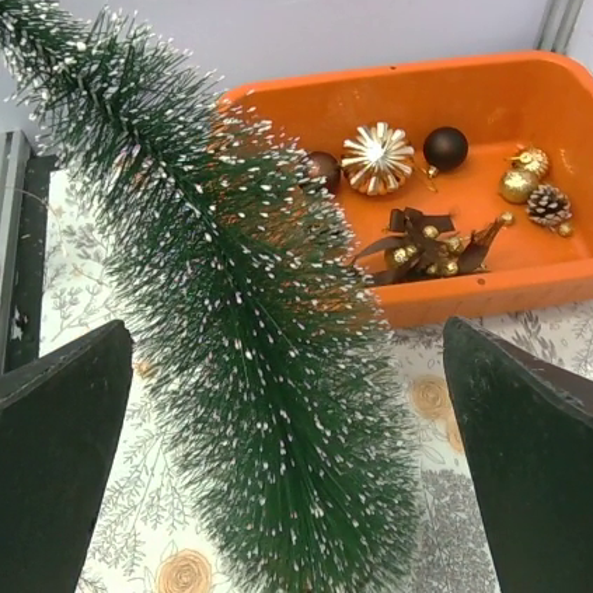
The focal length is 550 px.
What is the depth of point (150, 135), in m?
0.15
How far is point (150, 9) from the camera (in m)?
0.62
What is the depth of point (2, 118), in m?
0.69
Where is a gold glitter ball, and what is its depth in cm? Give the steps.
Pixel: (377, 159)
Opposite edges: (342, 159), (412, 159)
Size in pixels = 412 - 342 = 70 px
Physical size: about 7.0 cm
Distance = focal length * physical size / size in pixels = 550 * 7.0 / 70 = 55.0 cm
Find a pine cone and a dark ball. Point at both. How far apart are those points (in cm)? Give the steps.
Pine cone: pixel (548, 210), depth: about 53.6 cm
Dark ball: pixel (446, 145), depth: about 58.0 cm
Offset across the image: about 11.5 cm
Depth offset = 58.0 - 53.6 = 4.4 cm
Total distance = sqrt(offset across the image^2 + depth offset^2) = sqrt(11.5^2 + 4.4^2) = 12.3 cm
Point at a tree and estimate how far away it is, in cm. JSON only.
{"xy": [262, 334], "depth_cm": 17.9}
